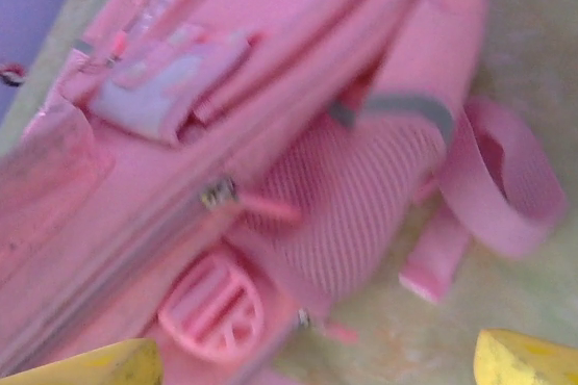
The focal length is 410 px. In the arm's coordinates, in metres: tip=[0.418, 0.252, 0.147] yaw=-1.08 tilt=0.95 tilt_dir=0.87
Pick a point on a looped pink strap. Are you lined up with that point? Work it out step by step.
Looped pink strap: pixel (503, 183)
Where the gripper would land if it went straight down: (440, 361)
Offset right in the picture ≈ 0.045 m
Offset up in the picture ≈ 0.074 m
Picture right, in the arm's axes = (cos(yaw), sin(yaw)) = (cos(-1.08), sin(-1.08)) = (0.471, -0.882)
Picture up, in the arm's axes = (-sin(yaw), cos(yaw)) = (0.882, 0.471)
Move = offset right × picture right + offset up × picture up = 0.045 × (0.471, -0.882) + 0.074 × (0.882, 0.471) = (0.086, -0.005) m
New position = tip + move = (0.418, 0.252) + (0.086, -0.005) = (0.504, 0.247) m
Distance to move = √(0.086² + (-0.005)²) = 0.086 m
Lined up (within 0.02 m)? 0.086 ≥ 0.02, so no
